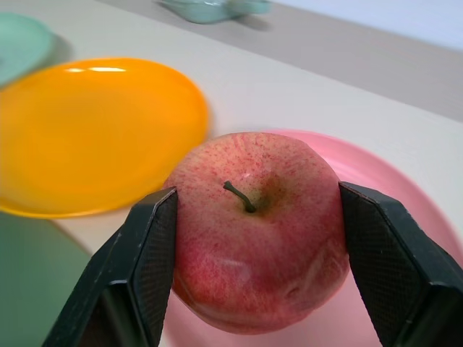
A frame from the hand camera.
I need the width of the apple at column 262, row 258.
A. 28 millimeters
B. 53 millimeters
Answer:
B. 53 millimeters
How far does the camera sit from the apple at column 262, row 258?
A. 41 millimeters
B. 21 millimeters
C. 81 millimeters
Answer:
C. 81 millimeters
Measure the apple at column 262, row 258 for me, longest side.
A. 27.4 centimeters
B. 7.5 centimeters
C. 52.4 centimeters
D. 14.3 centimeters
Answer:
B. 7.5 centimeters
